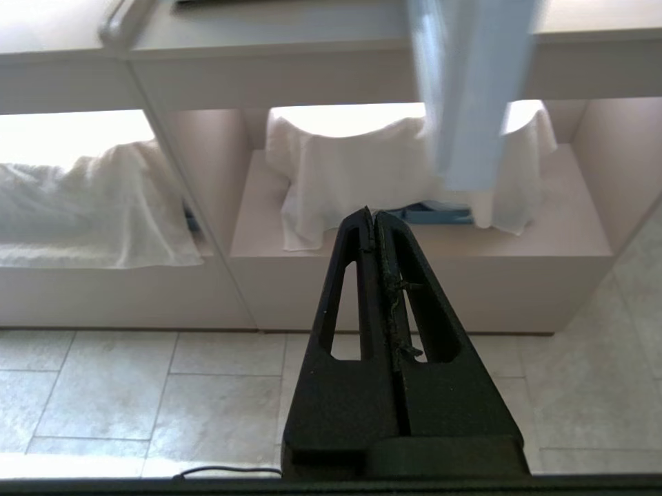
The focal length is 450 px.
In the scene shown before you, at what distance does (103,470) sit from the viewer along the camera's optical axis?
112.7 centimetres

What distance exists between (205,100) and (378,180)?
379mm

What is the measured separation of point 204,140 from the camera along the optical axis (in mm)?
851

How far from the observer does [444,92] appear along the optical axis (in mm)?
314

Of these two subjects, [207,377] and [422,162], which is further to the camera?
[207,377]

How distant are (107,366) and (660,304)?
5.317 feet

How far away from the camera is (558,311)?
3.658 feet

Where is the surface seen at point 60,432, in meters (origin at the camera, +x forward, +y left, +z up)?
(1.202, 0.731, -0.497)

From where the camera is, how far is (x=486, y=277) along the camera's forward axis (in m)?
1.00

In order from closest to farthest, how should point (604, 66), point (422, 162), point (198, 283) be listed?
1. point (604, 66)
2. point (422, 162)
3. point (198, 283)

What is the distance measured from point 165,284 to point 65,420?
512 millimetres

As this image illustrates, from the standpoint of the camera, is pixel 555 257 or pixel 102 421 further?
pixel 102 421

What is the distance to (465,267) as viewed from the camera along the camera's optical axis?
97.1 cm

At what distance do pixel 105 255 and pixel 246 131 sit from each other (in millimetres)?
443

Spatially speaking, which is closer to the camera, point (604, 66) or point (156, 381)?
point (604, 66)

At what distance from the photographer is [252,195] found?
1088 mm

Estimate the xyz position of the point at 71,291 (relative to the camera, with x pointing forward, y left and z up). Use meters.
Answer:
(1.158, 0.673, -0.111)

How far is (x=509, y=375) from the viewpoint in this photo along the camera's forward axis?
1193mm

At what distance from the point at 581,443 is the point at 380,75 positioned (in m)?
1.03

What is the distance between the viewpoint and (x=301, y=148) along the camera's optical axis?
2.857 ft

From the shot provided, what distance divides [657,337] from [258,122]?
1231 millimetres

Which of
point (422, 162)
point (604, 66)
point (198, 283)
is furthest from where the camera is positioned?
point (198, 283)

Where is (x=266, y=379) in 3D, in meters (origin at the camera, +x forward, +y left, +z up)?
(1.242, 0.180, -0.364)
